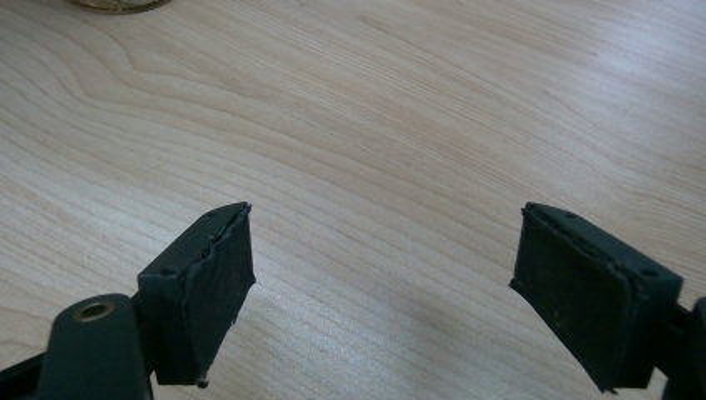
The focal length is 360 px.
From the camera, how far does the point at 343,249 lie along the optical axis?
14.0 centimetres

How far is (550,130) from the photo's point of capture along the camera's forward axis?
187 millimetres

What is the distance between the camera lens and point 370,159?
0.164m

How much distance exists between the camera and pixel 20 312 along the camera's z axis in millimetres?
115

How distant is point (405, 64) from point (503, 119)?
0.201ft

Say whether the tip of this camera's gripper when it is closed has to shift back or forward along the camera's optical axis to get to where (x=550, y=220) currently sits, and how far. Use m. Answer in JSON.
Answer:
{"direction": "back", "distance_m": 0.030}

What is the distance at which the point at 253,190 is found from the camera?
0.149 m

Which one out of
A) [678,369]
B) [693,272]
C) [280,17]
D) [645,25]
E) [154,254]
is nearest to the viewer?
[678,369]

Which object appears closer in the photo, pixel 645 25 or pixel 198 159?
pixel 198 159

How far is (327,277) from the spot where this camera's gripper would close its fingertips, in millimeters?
35

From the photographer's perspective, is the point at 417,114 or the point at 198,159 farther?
the point at 417,114

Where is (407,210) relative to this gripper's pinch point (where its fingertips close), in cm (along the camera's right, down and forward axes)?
(1.4, -0.2, 4.0)

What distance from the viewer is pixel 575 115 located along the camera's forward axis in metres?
0.196

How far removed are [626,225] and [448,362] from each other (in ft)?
0.353

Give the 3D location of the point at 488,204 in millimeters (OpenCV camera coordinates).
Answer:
(60, 2, 158)

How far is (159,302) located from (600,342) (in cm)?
8.1

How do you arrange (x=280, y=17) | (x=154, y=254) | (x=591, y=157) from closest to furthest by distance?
(x=154, y=254) → (x=591, y=157) → (x=280, y=17)

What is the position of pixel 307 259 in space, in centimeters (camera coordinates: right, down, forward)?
(-1.7, 2.2, 13.6)

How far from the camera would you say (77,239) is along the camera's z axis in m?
0.130

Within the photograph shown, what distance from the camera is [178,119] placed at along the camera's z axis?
0.535ft

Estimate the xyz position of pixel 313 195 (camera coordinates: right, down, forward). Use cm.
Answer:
(-1.6, -0.2, 15.1)

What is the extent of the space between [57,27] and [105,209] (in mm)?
119

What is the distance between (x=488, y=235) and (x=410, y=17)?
151mm

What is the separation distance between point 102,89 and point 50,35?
5.0 cm

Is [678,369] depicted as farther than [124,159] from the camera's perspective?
No

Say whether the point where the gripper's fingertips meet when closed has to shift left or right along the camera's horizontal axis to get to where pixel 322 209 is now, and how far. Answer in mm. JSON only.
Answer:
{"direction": "left", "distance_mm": 21}

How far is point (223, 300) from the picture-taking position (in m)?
0.077
